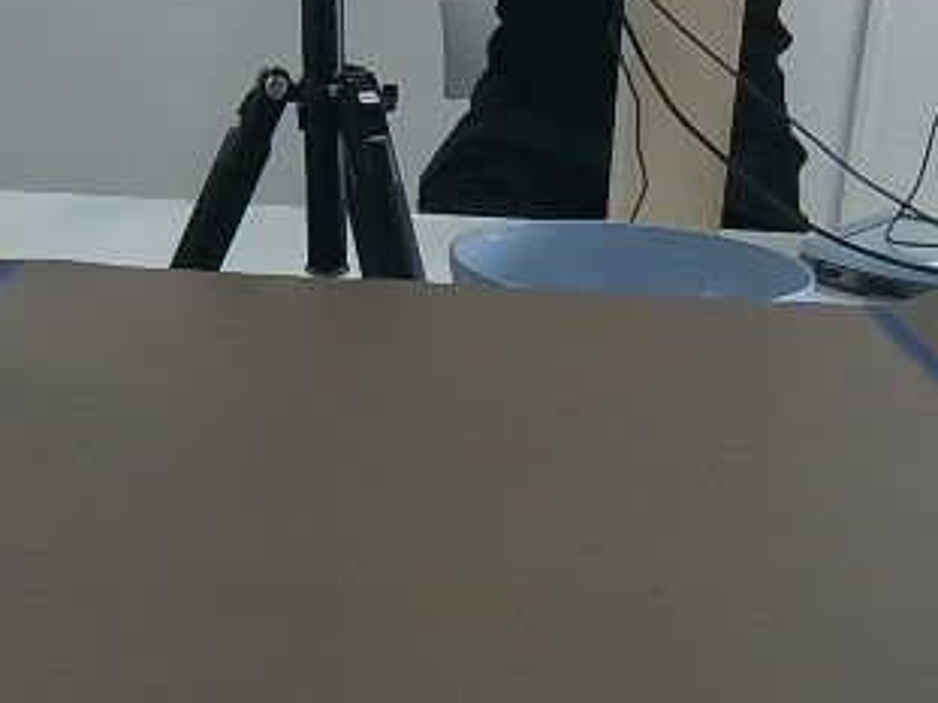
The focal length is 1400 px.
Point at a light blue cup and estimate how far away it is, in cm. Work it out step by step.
Location: (652, 260)
Opposite edges: (450, 249), (806, 267)
Apparent span = √((806 − 450)² + (267 − 249)²) = 356 px
Real span ≈ 19.6 cm
Depth = focal length × real span / apparent span = 1400 × 19.6 / 356 = 77.1 cm
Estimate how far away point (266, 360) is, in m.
0.533
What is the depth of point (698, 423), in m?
0.499
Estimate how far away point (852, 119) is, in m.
2.476
